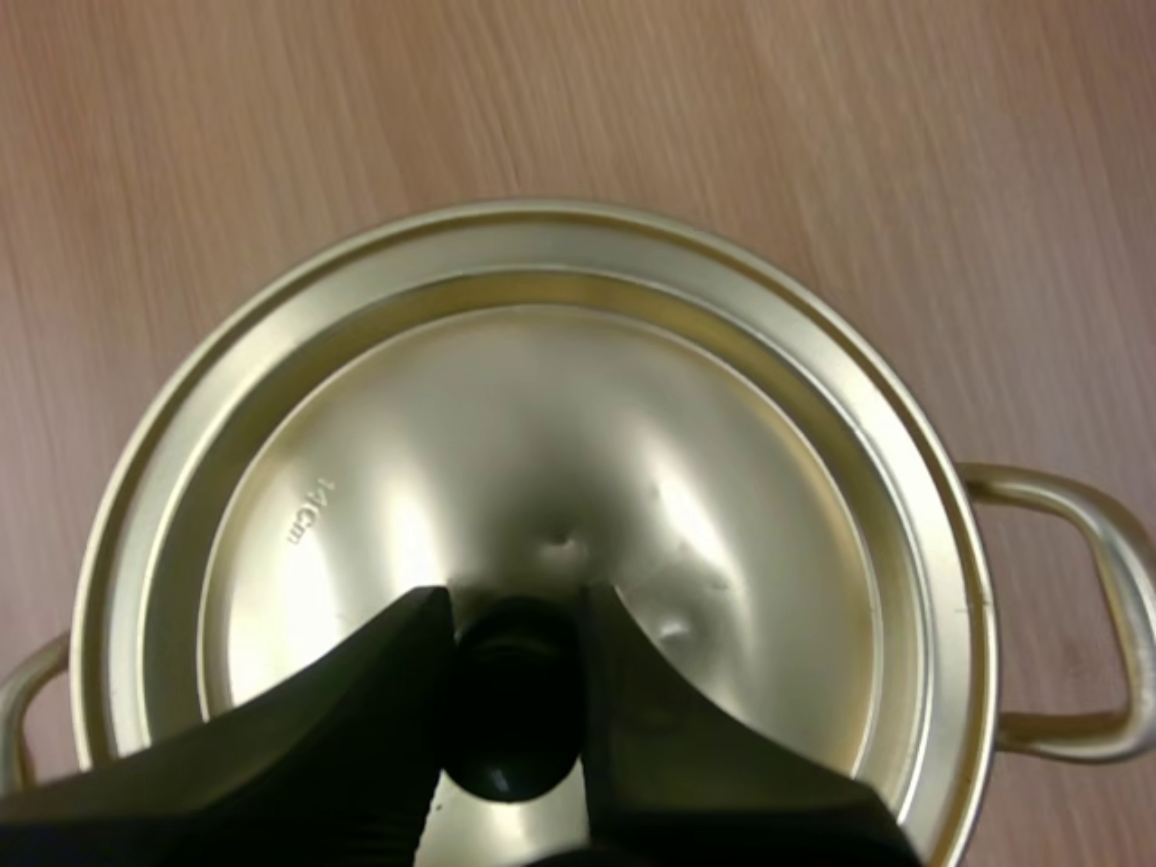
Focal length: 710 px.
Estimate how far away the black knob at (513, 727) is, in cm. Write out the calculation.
True size ≈ 3.2 cm
Opposite edges: (513, 598), (513, 802)
Apparent size = 802 - 598 = 204 px
Depth = focal length · true size / apparent size = 710 · 3.2 / 204 = 11.1 cm
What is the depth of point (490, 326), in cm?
14.6
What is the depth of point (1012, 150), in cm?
20.4
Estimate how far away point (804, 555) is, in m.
0.140
